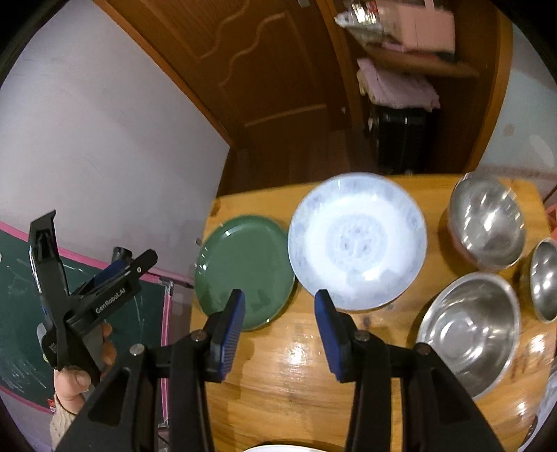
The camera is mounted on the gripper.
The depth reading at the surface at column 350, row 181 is 27.5 centimeters.
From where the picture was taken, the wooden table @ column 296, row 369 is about 24.1 centimeters away.
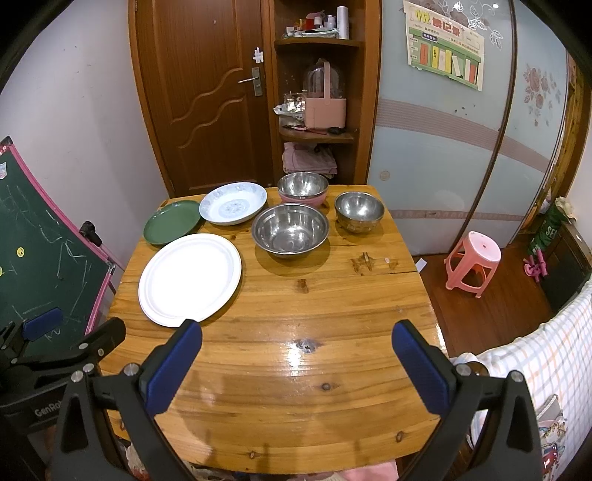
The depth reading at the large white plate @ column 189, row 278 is 41.4 centimeters.
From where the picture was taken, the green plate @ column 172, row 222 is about 53.2 centimeters away.
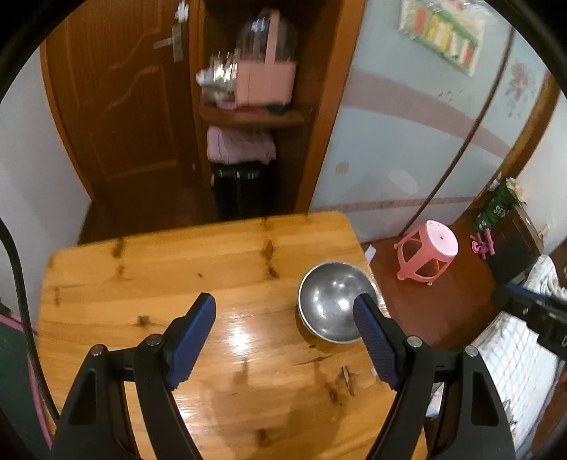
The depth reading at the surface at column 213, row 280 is 31.0 centimeters.
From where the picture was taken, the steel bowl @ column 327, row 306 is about 27.9 centimeters away.
